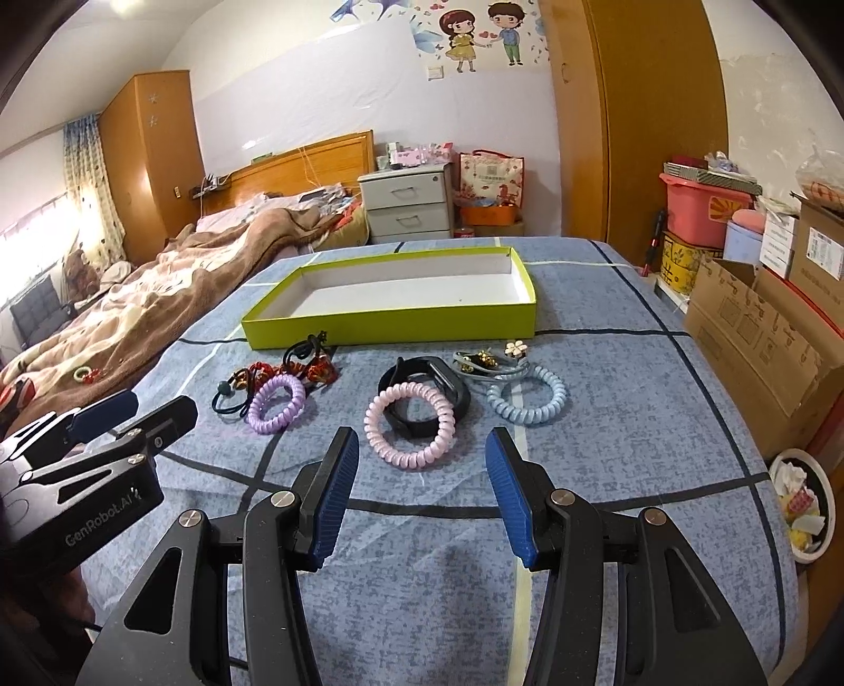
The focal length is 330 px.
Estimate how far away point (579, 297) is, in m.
0.31
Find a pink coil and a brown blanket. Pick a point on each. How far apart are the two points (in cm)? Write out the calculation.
Pink coil: pixel (409, 460), depth ≈ 17.3 cm
Brown blanket: pixel (174, 303), depth ≈ 67.1 cm
Gap across the image ≈ 67.1 cm
Depth gap = 67.1 − 17.3 = 49.8 cm
Distance = √(gap across the image² + depth gap²) = √(67.1² + 49.8²) = 83.6 cm
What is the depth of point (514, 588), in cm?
11.0
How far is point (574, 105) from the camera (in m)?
0.94
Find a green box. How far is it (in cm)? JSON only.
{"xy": [449, 294], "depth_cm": 34.2}
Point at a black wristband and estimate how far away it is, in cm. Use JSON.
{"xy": [432, 368], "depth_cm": 22.6}
